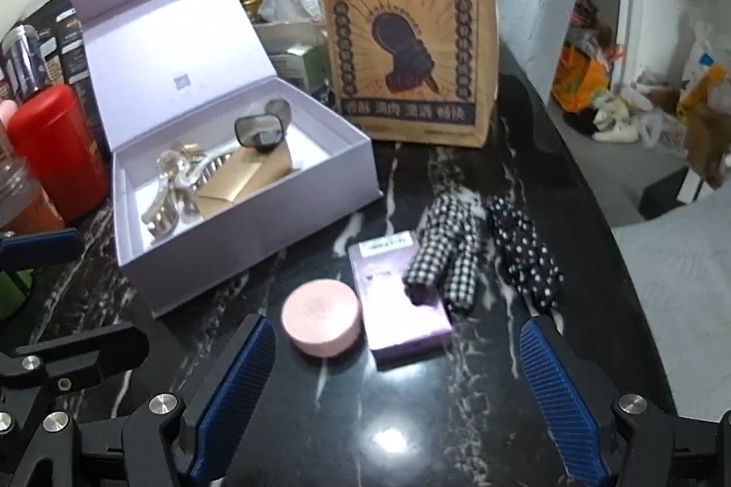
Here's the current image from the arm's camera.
- To give the pink round compact more sideways clearance from the red canister, which way should the pink round compact be slid in the image, left or right?
- right
- To correct an aim that landed on the pink round compact when the red canister was the target, which way in the image should it move, left or right?
- left
- Would the pink round compact have a smaller row number than the red canister in an image array where row 0 is the top?
- no
